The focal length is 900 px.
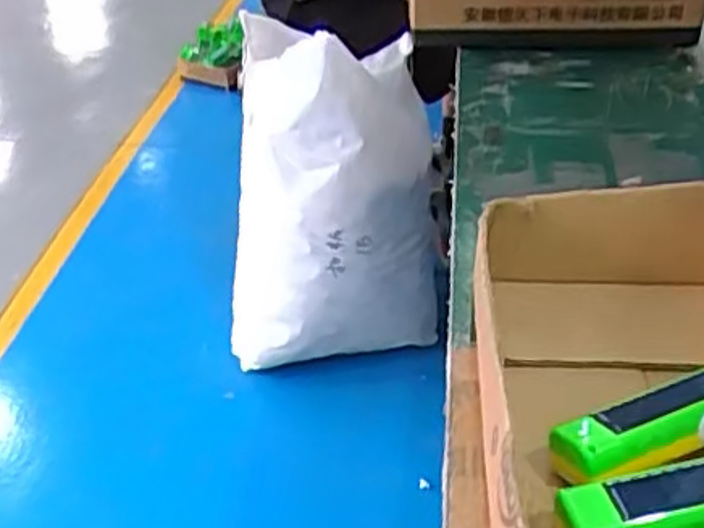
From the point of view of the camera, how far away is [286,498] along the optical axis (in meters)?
1.607

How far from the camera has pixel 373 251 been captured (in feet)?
5.292

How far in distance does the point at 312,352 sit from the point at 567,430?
1.172 m

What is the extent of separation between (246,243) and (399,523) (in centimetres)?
58.9

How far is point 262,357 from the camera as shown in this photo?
64.02 inches

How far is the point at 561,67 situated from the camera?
1.120m

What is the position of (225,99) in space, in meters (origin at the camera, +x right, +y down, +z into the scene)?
(-0.354, -0.458, 2.575)

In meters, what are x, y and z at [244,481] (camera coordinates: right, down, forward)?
(-0.196, 0.398, 1.636)

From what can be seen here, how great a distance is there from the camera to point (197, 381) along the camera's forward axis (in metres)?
1.747

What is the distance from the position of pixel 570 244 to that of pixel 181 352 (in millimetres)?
1238

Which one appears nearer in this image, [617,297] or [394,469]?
[617,297]

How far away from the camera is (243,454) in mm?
1651

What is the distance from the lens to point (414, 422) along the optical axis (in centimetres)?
156.1

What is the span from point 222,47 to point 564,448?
242.9 centimetres

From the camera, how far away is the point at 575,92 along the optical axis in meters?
1.060

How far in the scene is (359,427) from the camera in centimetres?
162.5

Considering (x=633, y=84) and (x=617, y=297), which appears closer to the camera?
(x=617, y=297)

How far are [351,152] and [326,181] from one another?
0.228 ft

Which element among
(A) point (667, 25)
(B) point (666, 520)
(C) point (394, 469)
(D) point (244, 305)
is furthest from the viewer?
(D) point (244, 305)

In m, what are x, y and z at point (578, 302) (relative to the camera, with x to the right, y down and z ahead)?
(0.181, 0.031, 0.715)

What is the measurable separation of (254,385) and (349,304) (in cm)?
23.6

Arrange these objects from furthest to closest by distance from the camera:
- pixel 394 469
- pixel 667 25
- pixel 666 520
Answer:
pixel 394 469
pixel 667 25
pixel 666 520

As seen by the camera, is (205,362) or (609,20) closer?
(609,20)
